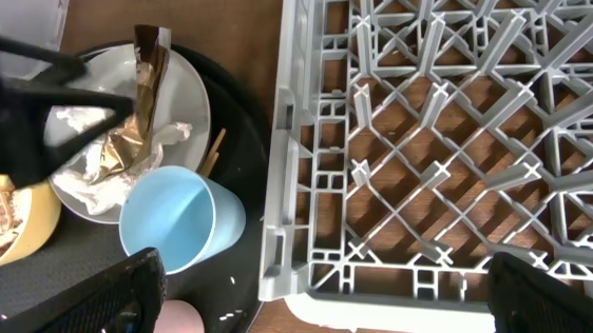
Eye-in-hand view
<question>Does reaching the wrapper at (146, 91) mean moving the hand left or right?</question>
<answer>Left for the wrapper at (146, 91).</answer>
<question>How much does the wrist need to advance for the fingertips to be even with the grey rack at (464, 112)?</question>
<answer>Roughly 22.6 centimeters.</answer>
<question>How big is the sideways gap from the hand to the grey rack at (464, 112), and which way?</question>
<answer>12.7 centimeters right, more or less.</answer>
<question>Would you say the plate at (190, 112) is left or right of the gripper?</question>
<answer>Easy: left.</answer>
<question>How distant is the blue cup at (174, 217) from the gripper fingertips?</question>
<answer>Around 23.1 centimeters to the blue cup at (174, 217).</answer>
<question>After a 14 centimeters push forward along its pointing axis, is the end effector still shy of the wrapper at (146, 91)?</question>
<answer>yes</answer>
<question>How far in the gripper's pointing direction does the plate at (190, 112) lie beyond the fingertips?</question>
<answer>The plate at (190, 112) is 25.8 centimeters ahead.</answer>
